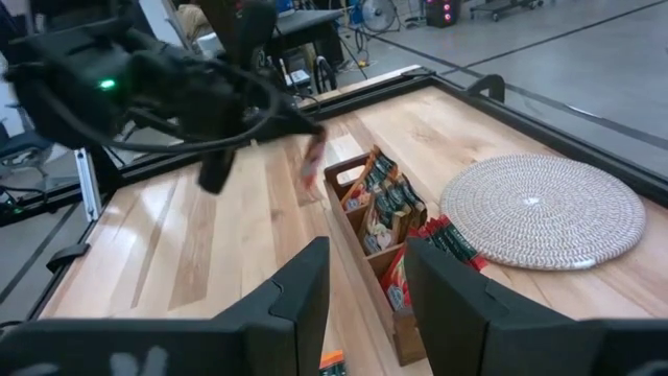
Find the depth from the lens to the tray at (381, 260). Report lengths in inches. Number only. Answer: 12.5
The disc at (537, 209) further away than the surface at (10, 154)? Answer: no
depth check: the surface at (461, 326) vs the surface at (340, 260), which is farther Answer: surface at (340, 260)
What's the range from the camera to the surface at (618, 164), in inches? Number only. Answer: 15.0
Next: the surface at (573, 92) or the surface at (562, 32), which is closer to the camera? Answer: surface at (573, 92)
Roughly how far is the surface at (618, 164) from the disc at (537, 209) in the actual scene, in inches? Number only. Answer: 4.5
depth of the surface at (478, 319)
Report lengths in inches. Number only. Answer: 2.4
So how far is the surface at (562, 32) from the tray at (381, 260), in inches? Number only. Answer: 164.5
